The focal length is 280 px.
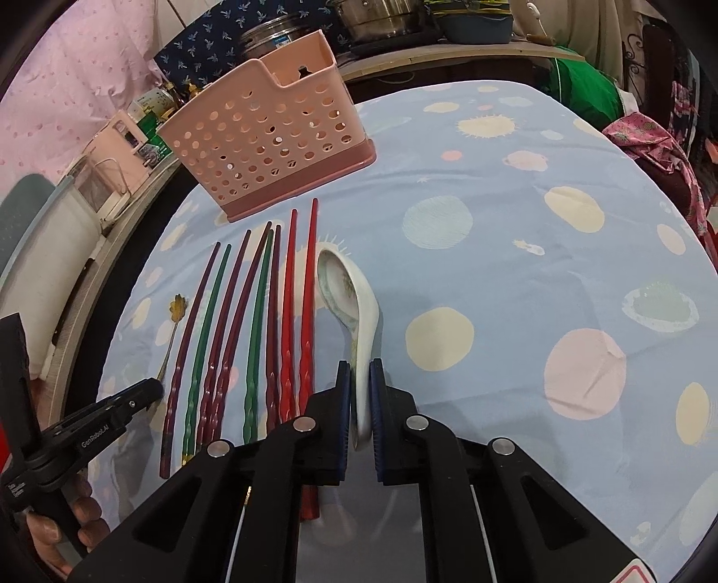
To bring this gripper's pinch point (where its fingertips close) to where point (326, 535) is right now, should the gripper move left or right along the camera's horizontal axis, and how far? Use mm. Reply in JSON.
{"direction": "left", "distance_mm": 18}

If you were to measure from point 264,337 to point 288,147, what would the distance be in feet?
0.56

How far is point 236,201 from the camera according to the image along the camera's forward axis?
26.8cm

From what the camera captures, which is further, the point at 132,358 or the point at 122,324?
the point at 122,324

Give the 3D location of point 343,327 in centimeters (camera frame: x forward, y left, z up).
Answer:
(16.0, 1.0, -1.5)

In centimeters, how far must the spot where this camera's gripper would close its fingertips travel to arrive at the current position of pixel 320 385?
2.9

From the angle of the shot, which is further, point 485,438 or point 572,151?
point 572,151

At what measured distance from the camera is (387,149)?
9.91 inches

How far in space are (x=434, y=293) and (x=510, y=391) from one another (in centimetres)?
6.7

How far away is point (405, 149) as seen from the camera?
0.785ft

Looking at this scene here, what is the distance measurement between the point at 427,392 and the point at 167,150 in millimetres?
997

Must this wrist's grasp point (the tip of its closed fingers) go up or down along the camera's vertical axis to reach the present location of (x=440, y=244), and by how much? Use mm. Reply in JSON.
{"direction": "up", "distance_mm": 71}

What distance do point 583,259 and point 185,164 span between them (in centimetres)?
35.0

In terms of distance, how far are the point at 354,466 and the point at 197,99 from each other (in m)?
0.29

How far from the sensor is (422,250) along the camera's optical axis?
0.17 m

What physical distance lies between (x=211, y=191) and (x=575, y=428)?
0.36 meters

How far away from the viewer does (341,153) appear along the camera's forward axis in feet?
0.77

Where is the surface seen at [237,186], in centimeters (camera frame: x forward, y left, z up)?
(25.2, 12.8, 11.9)

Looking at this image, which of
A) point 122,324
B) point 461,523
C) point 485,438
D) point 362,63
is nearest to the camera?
point 461,523

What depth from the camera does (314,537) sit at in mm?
100

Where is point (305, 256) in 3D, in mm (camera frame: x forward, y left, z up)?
(203, 41, 33)

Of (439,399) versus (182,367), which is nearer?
(439,399)

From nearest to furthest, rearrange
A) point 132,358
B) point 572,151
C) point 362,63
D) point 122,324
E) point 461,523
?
1. point 461,523
2. point 572,151
3. point 132,358
4. point 122,324
5. point 362,63

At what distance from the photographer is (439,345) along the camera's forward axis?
0.435 feet

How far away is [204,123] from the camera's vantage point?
0.610ft

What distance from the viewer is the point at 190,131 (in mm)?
189

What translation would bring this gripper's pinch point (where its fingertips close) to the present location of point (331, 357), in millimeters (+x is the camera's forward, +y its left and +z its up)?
(23, 18, 5)
